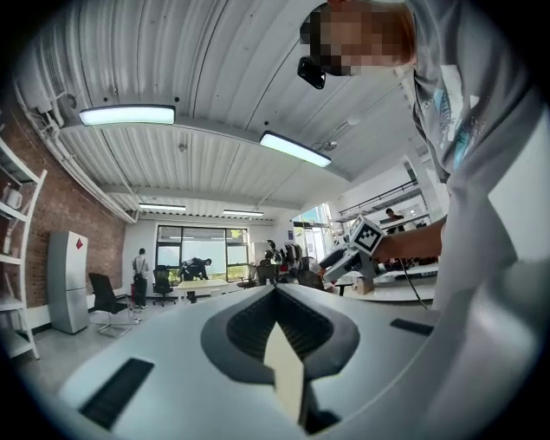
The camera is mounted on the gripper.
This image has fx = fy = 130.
(1) the depth at the point at (371,282)?
Solution: 2.34 metres
(2) Of the point at (284,169) and the point at (262,194), which is a longer way from the camera?
Solution: The point at (262,194)
(3) I want to know how far the point at (383,283) is from the camera.
Solution: 2.45 metres
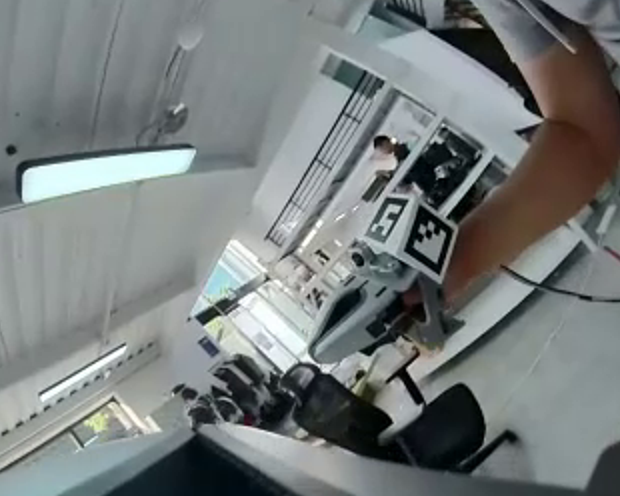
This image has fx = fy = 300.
(4) the depth at the point at (139,51)?
Solution: 1.53 metres
(5) Of the point at (105,293) and the point at (5,73), which is a longer way from the camera?
Solution: The point at (105,293)
(6) I want to know how far the point at (239,89) is from the camera.
Solution: 2.73 metres
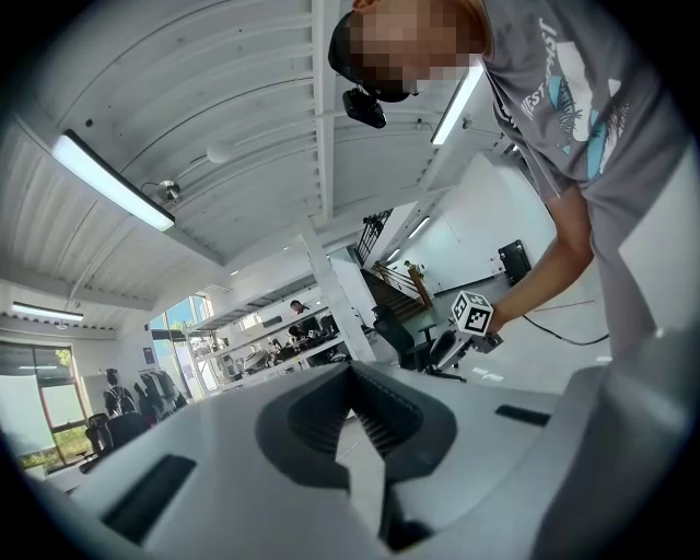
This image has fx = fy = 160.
(7) the depth at the point at (267,236)?
Solution: 2.71 metres
(8) Of the point at (258,243) and the point at (470,328), which is a longer way from the camera?
Solution: The point at (258,243)
(9) I want to know how far the point at (361,156) is from the camera.
Solution: 2.05 metres
